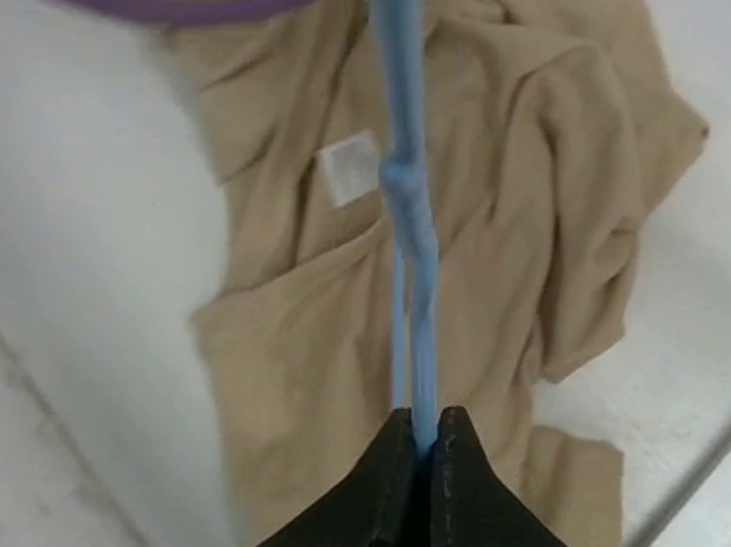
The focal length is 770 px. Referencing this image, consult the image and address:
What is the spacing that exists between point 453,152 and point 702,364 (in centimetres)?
17.9

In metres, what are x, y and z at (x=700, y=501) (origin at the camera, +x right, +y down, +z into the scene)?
(0.169, 0.115, 0.366)

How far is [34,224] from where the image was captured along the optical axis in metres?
0.45

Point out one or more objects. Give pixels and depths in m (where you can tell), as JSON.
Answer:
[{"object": "t-shirt", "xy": [535, 185], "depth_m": 0.390}, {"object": "hanger", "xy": [398, 88]}]

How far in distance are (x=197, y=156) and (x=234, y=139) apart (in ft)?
0.13

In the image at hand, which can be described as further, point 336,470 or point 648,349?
point 648,349

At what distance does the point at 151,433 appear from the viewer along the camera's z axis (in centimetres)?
41.3

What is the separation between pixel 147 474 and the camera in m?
0.41

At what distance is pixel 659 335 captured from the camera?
0.41 metres

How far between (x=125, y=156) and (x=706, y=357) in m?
0.34

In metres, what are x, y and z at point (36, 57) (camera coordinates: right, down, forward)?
(-0.187, -0.123, 0.475)

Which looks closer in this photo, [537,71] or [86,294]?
[537,71]

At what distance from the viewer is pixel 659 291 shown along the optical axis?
414mm

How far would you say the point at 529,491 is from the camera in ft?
1.24

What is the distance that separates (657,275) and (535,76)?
0.427 ft

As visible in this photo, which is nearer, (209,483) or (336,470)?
(336,470)

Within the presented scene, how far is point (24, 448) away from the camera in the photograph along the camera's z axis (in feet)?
1.36

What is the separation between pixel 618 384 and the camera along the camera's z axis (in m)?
0.40
